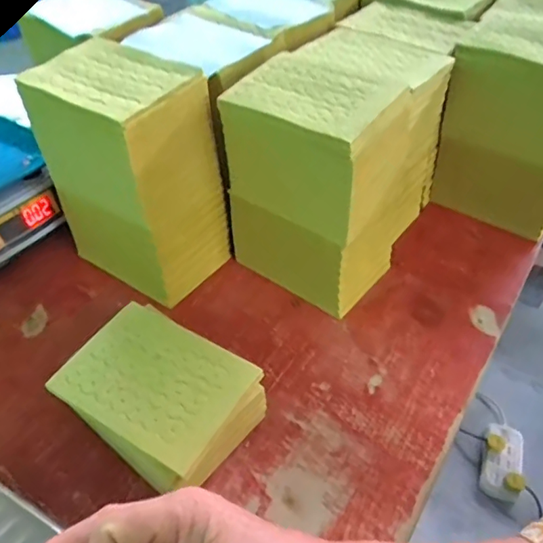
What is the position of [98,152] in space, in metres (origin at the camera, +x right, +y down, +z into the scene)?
(-0.168, -0.115, 0.503)

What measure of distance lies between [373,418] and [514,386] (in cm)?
121.5

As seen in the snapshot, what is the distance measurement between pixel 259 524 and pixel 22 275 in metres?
0.485

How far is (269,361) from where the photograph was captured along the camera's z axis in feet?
1.838

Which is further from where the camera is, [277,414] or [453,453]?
[453,453]

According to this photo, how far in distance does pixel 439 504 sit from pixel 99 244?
111.3 centimetres

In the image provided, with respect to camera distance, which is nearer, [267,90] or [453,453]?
[267,90]

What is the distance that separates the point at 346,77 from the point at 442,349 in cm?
31.1

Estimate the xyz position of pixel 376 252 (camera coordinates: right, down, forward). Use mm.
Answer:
(122, -23, 605)

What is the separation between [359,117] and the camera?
47.3 cm

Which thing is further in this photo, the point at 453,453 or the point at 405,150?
the point at 453,453

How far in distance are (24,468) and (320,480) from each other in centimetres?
26.9

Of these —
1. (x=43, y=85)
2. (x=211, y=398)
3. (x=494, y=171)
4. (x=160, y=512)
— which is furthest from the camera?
(x=494, y=171)

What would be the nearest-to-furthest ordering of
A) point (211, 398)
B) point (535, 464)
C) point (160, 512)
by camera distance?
point (160, 512) < point (211, 398) < point (535, 464)

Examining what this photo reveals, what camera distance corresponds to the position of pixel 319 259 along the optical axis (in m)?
0.572

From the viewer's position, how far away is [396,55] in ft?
1.989

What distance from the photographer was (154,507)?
0.266m

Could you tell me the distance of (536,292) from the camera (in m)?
1.810

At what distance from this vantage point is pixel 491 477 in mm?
1363

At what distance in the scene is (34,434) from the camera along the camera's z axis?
0.494 metres

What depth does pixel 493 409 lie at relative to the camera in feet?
4.841

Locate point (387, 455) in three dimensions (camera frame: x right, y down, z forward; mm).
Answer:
(109, 173, 488)

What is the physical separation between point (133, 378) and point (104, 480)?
9.4 cm
